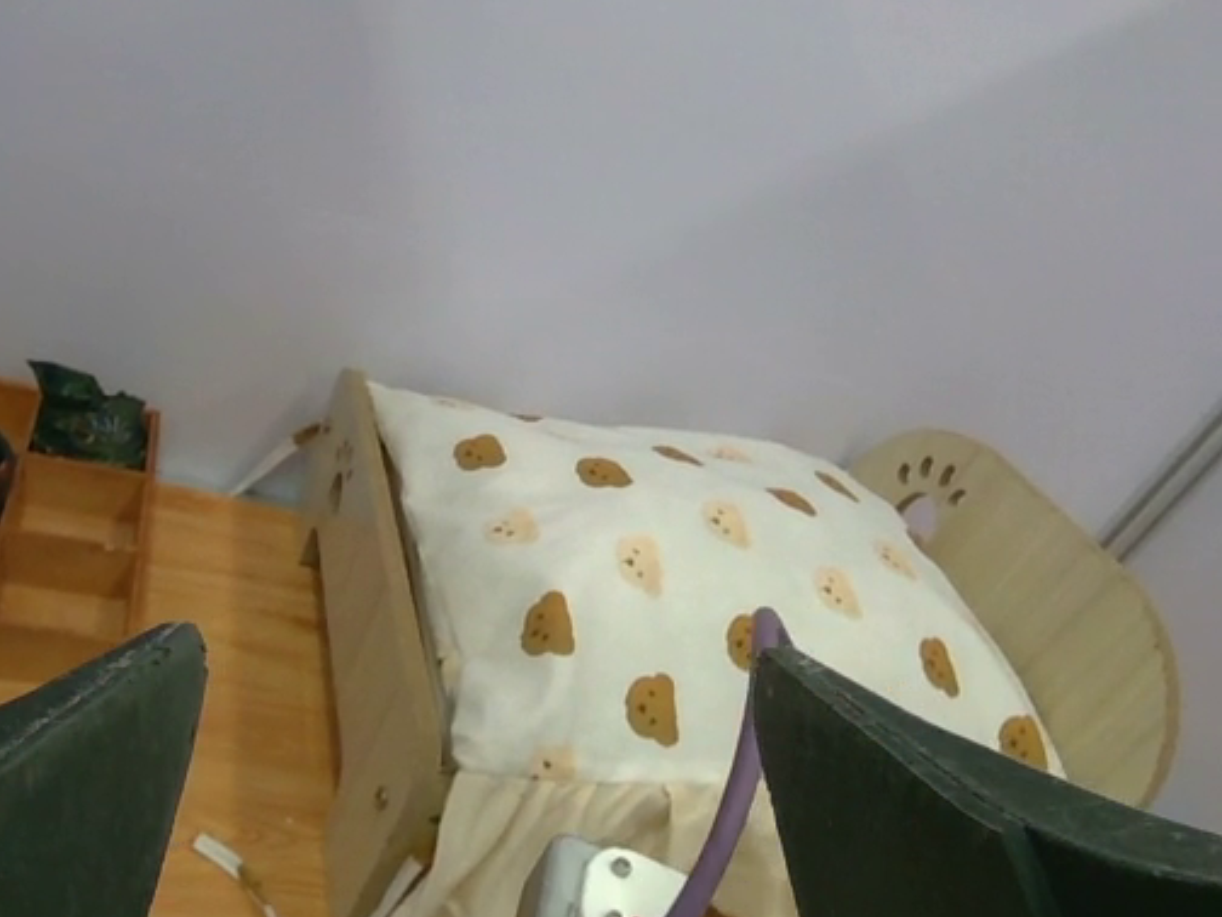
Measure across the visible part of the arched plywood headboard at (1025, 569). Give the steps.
Actual size ≈ 32.0 cm
Endpoints: (925, 431), (1168, 767)
Apparent size = √((1168 − 925)² + (767 − 431)²) = 415 px
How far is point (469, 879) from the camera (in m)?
0.455
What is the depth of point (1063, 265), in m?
0.787
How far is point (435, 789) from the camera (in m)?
0.449
